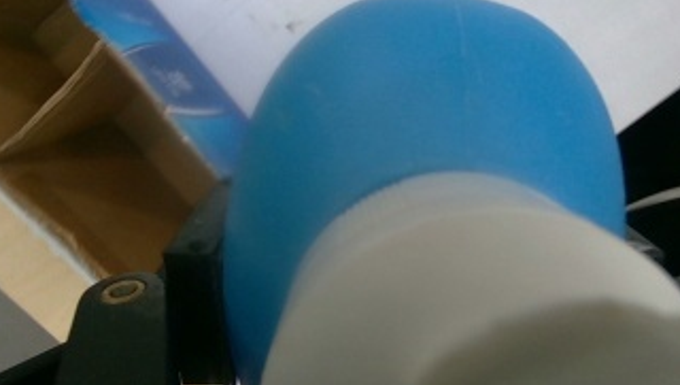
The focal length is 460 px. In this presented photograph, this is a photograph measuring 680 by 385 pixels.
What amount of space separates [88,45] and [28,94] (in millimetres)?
81

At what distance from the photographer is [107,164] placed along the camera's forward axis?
1.140 feet

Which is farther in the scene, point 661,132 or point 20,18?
point 661,132

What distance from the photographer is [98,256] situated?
27.6cm

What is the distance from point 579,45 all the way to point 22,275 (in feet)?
1.89

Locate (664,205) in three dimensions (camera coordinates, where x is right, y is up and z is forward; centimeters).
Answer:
(37.7, -1.5, 53.2)

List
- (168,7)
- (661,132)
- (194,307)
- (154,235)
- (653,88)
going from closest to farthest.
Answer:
(194,307) → (154,235) → (168,7) → (653,88) → (661,132)

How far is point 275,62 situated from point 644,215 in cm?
46.0

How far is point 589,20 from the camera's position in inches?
15.32

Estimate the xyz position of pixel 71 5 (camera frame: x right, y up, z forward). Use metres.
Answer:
(-0.225, 0.157, 0.378)

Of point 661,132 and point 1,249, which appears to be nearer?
point 1,249

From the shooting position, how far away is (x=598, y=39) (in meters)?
0.39

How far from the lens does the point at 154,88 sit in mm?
246

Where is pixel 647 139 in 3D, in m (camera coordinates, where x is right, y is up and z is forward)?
(0.344, 0.060, 0.509)

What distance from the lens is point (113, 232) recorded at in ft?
0.99

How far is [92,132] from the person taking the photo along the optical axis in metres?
0.36

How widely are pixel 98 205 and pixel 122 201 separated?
2.8 centimetres

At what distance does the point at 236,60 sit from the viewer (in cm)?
39.1

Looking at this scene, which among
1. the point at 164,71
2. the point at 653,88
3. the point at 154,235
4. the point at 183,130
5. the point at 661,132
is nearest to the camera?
the point at 183,130

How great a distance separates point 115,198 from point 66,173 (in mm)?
39

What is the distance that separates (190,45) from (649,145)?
49.7cm

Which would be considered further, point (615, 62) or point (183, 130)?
point (615, 62)

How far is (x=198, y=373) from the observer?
98 millimetres
